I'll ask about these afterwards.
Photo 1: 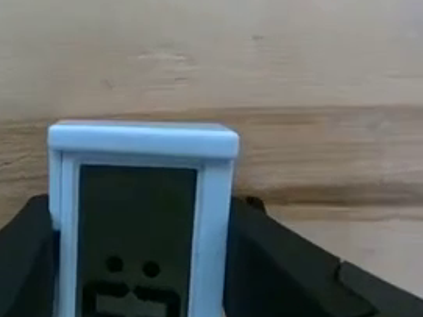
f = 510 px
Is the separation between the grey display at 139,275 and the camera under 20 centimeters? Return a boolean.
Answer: true
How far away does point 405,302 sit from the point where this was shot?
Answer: 7.0 centimeters
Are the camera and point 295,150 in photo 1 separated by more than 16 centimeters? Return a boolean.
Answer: false
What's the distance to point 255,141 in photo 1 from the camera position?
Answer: 11.0 centimeters
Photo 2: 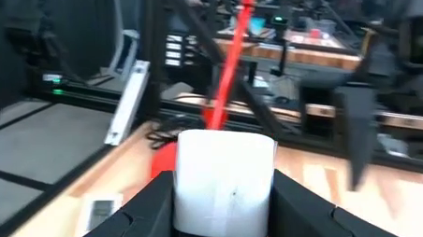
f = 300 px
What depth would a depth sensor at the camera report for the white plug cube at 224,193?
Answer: 9.1 centimeters
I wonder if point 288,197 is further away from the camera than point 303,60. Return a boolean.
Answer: false
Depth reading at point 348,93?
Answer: 22.9 centimeters
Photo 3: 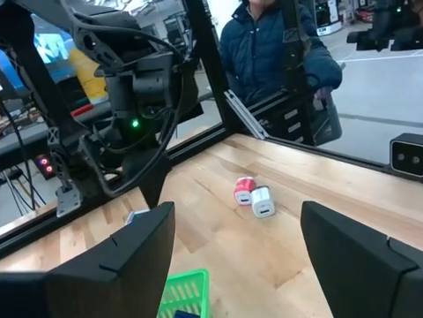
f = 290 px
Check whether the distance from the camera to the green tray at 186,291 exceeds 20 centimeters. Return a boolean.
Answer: true
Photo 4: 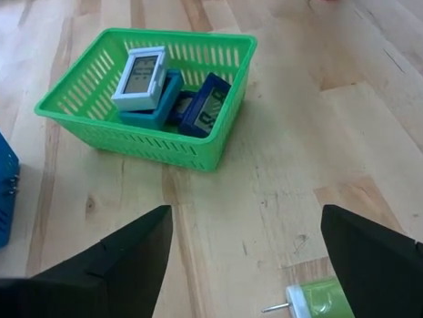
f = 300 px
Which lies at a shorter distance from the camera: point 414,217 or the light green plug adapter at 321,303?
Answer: the light green plug adapter at 321,303
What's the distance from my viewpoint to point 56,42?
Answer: 40.0 centimeters
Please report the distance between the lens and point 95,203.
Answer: 23.7 centimeters
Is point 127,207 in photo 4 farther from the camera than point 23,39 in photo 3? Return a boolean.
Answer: false
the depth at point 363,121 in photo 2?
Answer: 21.2 centimeters
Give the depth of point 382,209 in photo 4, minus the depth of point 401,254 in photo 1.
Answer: 6.8 centimeters
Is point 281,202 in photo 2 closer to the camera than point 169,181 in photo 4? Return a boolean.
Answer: true
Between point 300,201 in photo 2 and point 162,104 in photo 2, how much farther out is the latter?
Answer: 50.1 centimeters
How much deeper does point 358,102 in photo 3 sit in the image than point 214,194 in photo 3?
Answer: 199.2 centimeters
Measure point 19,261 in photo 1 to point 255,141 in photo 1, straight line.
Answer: 5.6 centimeters
